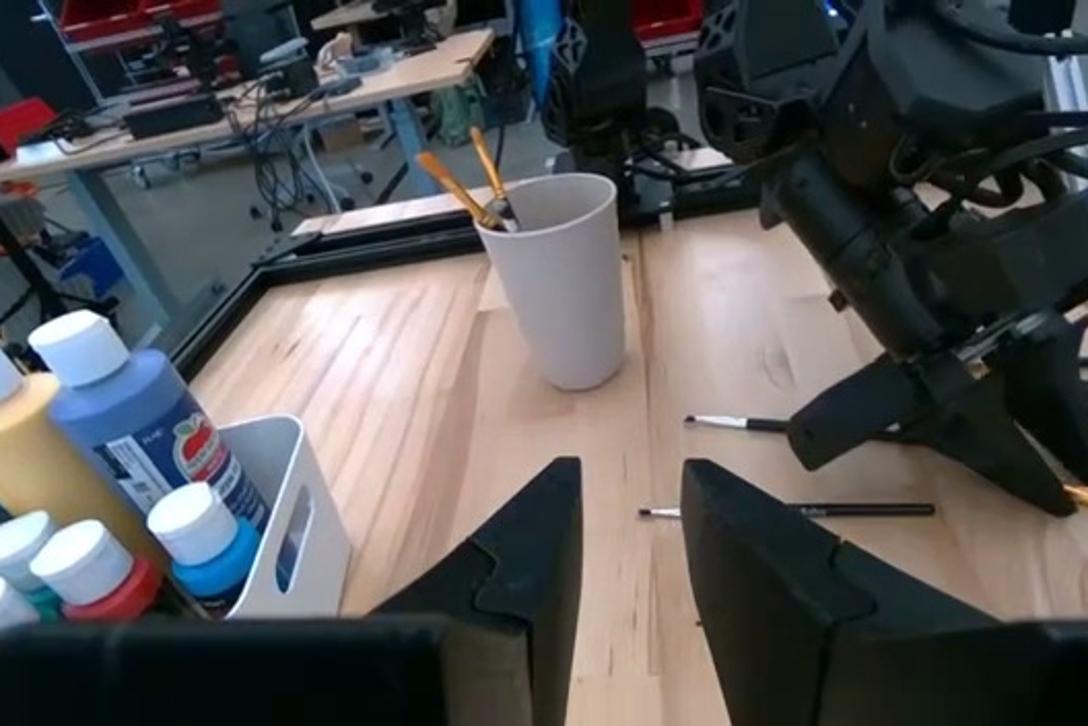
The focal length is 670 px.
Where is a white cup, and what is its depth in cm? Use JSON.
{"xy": [557, 260], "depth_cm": 36.6}
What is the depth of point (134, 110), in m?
1.927
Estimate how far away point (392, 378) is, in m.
0.502
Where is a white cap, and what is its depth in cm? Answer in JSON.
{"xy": [81, 349], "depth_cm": 26.5}
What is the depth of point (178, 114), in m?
1.876
